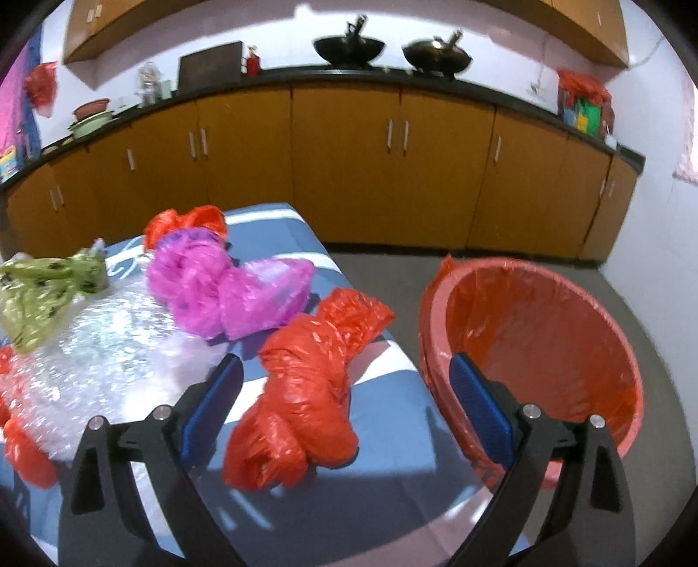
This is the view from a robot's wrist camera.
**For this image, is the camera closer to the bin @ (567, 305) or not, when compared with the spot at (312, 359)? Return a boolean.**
False

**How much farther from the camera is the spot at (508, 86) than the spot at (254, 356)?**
846 millimetres

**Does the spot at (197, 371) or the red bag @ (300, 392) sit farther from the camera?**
The spot at (197, 371)

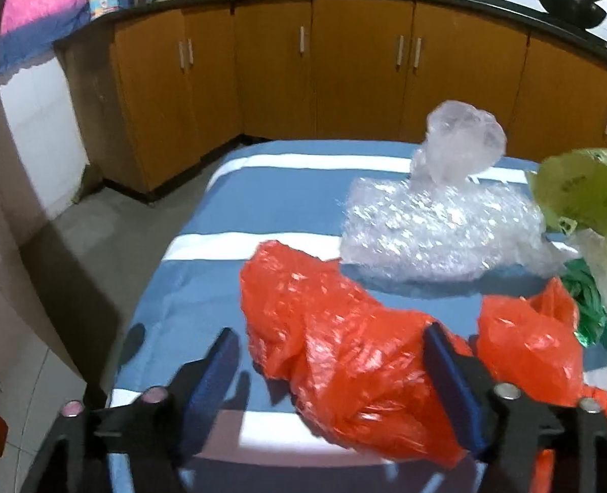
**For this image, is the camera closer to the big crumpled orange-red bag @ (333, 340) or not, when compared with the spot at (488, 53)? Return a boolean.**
True

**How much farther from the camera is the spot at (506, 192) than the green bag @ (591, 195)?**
87 millimetres

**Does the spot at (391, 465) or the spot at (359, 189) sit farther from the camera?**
The spot at (359, 189)

